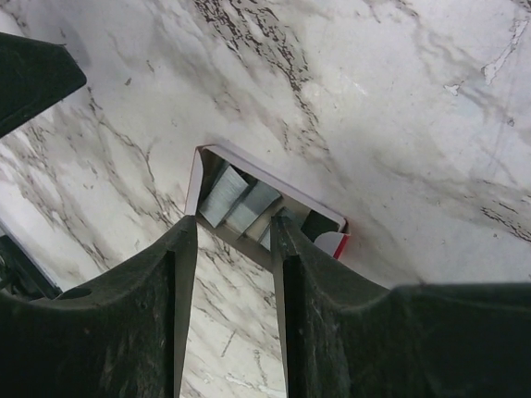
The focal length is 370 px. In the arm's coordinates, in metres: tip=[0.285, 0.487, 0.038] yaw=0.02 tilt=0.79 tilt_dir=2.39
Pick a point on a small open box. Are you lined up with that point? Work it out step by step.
Small open box: pixel (207, 153)
Where the gripper would land if lowered straight down: (253, 209)
Gap right in the image: about -0.027 m
Gap up in the image: about 0.021 m
Image right, in the arm's axes = (cos(yaw), sin(yaw)) = (cos(0.02), sin(0.02)) = (1.000, 0.020)
Image up, in the arm's axes = (-sin(yaw), cos(yaw)) = (-0.020, 1.000)
Move = gap right * image right + gap up * image up = -0.027 * (1.000, 0.020) + 0.021 * (-0.020, 1.000) = (-0.027, 0.020) m
Target = tip + move = (0.285, 0.487) + (-0.027, 0.020) = (0.258, 0.507) m
Distance to move = sqrt((-0.027)^2 + 0.020^2) = 0.034 m
Lined up (within 0.02 m)? 0.034 >= 0.02, so no
